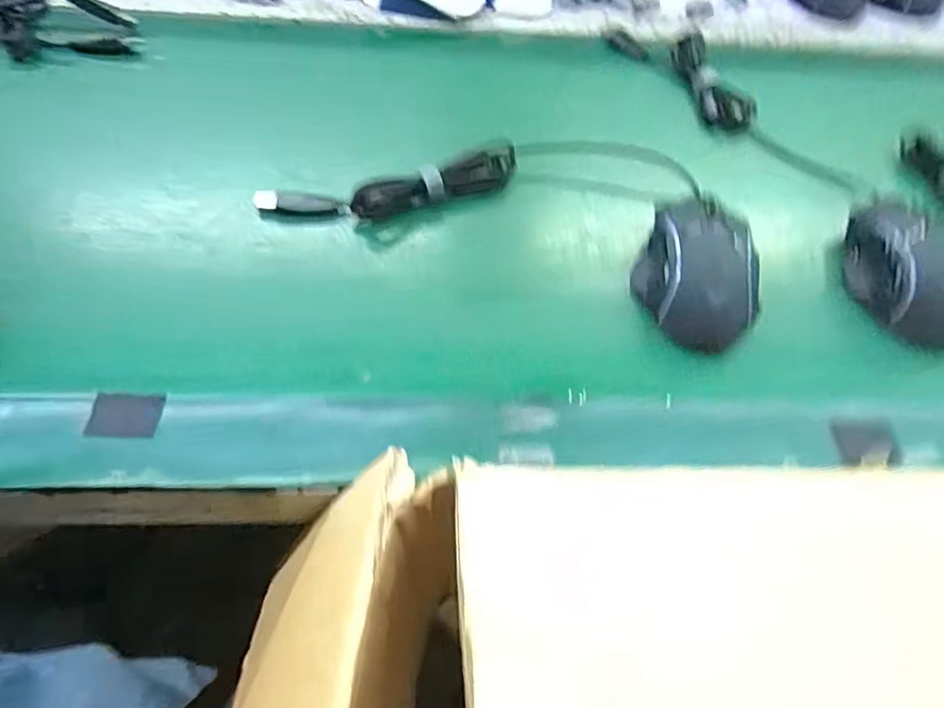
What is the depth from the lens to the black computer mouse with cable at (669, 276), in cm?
40.8
